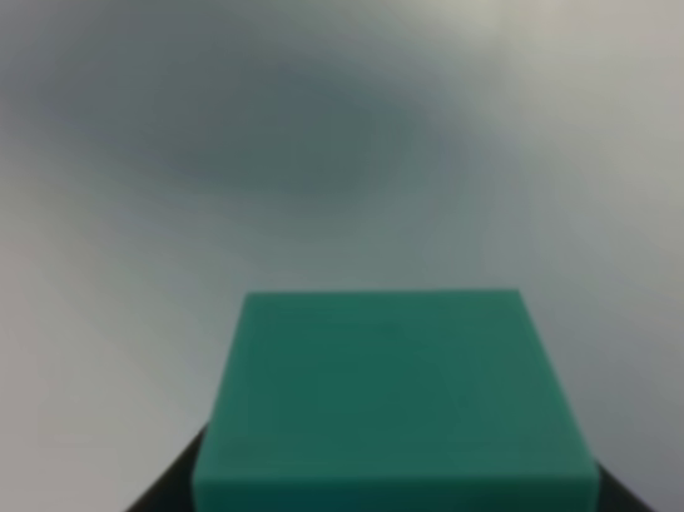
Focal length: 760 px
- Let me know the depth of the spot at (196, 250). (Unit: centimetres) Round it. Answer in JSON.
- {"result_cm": 18}
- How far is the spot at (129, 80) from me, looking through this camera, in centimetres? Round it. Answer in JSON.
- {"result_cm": 17}
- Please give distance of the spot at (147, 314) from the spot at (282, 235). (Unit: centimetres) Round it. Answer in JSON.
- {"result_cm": 4}
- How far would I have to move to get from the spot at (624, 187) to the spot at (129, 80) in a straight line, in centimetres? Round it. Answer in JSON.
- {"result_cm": 11}
